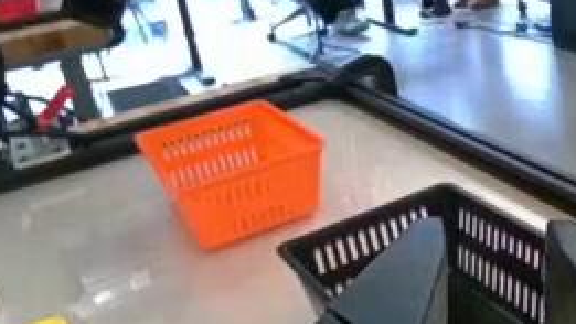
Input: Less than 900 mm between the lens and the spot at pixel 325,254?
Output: Yep
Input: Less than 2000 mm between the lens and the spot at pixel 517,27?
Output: Nope
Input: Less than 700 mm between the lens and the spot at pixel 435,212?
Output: Yep
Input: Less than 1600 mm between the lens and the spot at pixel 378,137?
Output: Yep
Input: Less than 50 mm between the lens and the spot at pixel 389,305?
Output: Nope
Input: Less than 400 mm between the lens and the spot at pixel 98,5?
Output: Nope
